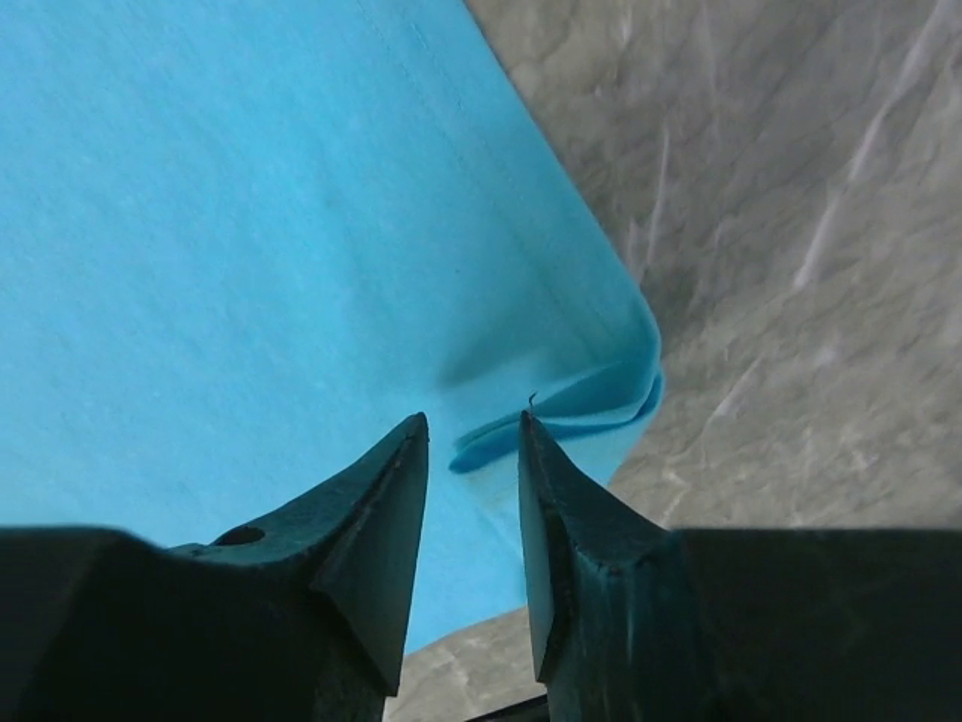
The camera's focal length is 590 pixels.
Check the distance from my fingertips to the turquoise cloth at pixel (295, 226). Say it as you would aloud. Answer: Sixty-six millimetres
